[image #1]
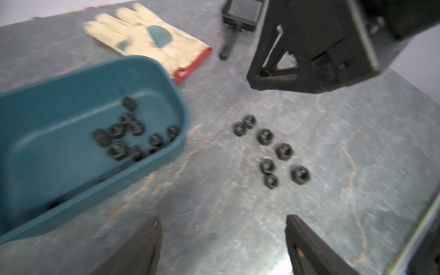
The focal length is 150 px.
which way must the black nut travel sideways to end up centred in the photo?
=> Right.
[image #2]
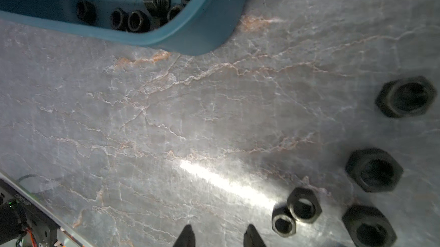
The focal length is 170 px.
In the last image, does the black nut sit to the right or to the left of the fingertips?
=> Right.
